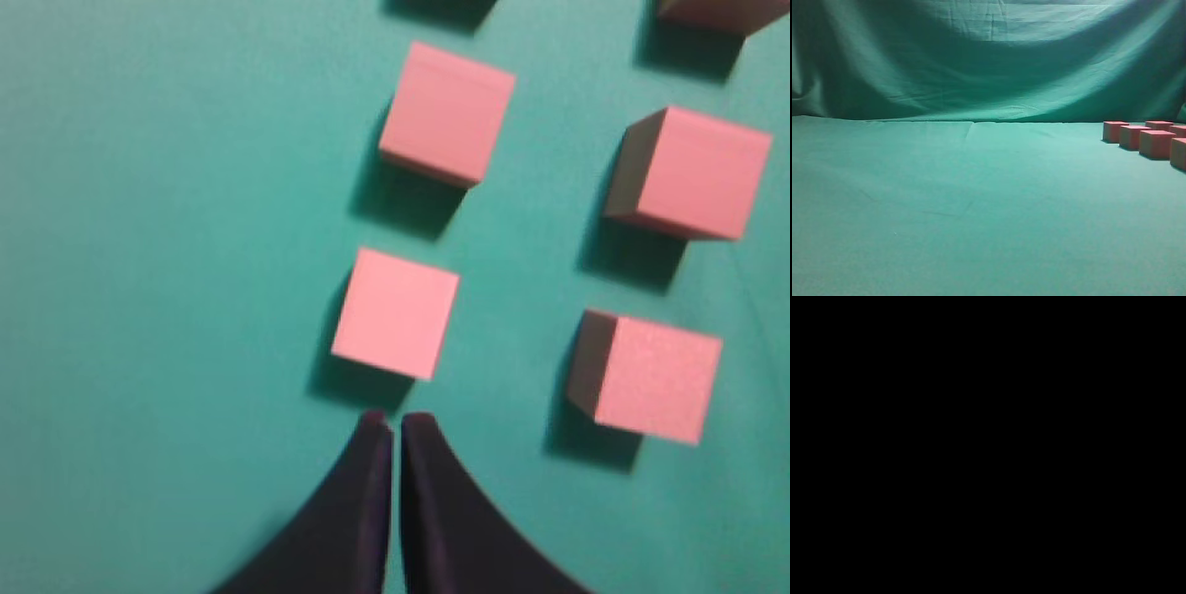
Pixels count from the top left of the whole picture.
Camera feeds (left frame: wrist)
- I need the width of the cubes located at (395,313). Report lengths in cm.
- 2.9 centimetres.
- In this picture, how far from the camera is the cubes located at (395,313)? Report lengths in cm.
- 16.8 centimetres.
